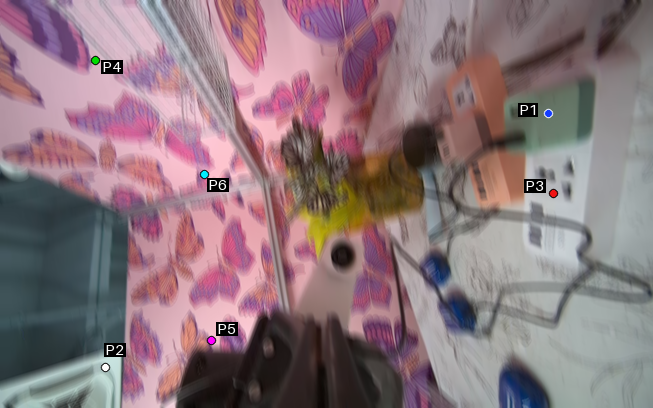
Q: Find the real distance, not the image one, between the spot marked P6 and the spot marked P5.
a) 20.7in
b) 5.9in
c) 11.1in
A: a)
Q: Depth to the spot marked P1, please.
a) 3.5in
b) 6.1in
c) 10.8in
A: b)
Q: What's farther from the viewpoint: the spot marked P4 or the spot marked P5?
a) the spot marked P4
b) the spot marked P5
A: b)
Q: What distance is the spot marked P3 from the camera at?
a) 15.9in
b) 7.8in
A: b)
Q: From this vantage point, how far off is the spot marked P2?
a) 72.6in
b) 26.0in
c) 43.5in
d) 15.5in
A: a)
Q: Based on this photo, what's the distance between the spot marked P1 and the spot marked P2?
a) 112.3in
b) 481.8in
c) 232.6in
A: a)
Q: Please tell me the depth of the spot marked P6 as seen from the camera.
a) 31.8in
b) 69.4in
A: a)
